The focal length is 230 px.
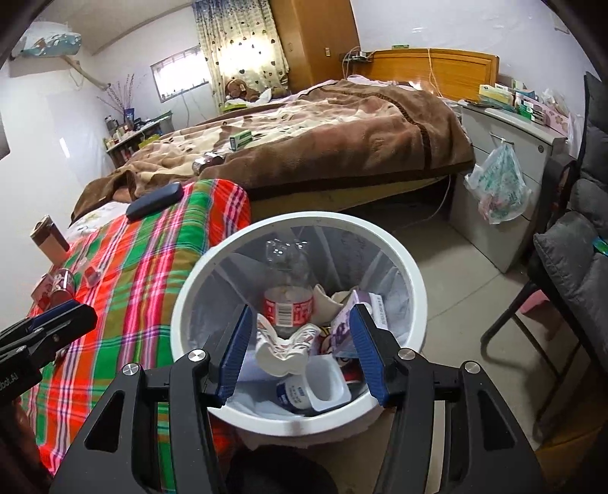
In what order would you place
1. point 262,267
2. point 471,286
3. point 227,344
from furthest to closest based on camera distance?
point 471,286 → point 262,267 → point 227,344

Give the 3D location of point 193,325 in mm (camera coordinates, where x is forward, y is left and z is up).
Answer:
(214, 106, -74)

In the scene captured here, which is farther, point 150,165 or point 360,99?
point 360,99

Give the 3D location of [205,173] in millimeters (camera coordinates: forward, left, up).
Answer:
(657, 286, 243)

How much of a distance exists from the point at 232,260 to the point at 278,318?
0.290 ft

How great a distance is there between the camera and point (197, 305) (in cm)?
23.1

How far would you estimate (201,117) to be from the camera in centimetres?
220.2

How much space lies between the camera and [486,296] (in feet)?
2.060

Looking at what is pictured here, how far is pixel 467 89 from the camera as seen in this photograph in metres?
0.695

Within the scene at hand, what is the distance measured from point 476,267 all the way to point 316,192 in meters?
0.688

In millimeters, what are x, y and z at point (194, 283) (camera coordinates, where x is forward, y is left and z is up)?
(237, 113, -34)

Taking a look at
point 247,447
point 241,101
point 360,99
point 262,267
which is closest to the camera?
point 247,447

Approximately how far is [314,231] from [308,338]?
12.8 cm

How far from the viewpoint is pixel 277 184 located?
0.642 metres

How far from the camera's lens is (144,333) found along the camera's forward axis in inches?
7.79

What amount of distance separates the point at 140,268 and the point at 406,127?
84.5 cm

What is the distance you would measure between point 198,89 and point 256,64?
2.310 ft

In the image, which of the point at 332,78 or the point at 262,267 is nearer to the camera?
the point at 262,267

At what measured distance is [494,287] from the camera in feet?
2.097

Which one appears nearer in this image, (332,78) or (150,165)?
(150,165)

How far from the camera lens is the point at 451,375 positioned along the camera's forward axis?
2.50 inches

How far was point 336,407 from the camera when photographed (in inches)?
7.47

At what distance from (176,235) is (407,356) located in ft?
1.100
